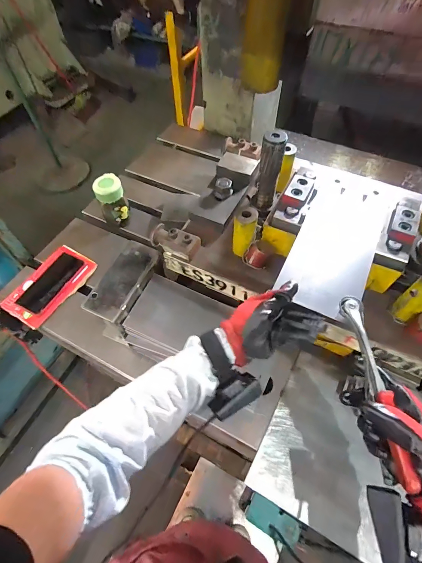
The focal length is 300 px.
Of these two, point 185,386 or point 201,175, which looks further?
point 201,175

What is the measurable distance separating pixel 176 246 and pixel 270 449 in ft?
1.292

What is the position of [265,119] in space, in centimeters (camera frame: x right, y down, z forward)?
(19.6, -58.4, 108.5)

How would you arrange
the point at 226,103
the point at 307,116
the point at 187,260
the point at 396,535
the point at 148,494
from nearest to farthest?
1. the point at 396,535
2. the point at 187,260
3. the point at 226,103
4. the point at 148,494
5. the point at 307,116

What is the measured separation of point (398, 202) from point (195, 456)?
1162 mm

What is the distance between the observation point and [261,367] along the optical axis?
1.924ft

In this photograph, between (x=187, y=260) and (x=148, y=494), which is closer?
(x=187, y=260)

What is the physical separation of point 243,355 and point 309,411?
27.2cm

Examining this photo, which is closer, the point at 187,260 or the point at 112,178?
the point at 187,260

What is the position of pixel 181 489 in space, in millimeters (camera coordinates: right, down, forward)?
(-116, 811, 1174)

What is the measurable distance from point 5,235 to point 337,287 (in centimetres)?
96.9

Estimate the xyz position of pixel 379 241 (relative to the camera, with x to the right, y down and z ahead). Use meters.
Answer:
(0.272, -0.065, 0.487)

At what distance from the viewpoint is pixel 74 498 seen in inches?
10.12

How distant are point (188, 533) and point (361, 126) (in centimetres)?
208.8

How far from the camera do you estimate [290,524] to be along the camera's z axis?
1070 mm

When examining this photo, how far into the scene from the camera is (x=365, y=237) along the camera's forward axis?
0.496 m

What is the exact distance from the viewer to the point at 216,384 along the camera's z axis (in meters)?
0.374

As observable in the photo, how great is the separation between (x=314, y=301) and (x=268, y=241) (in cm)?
17.0

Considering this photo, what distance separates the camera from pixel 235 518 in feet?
3.716

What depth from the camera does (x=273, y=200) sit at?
590 millimetres

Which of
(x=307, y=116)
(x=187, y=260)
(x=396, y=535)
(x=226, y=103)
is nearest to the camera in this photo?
(x=396, y=535)

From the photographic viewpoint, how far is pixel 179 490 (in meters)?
1.171

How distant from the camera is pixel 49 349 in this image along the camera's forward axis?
143.0 cm
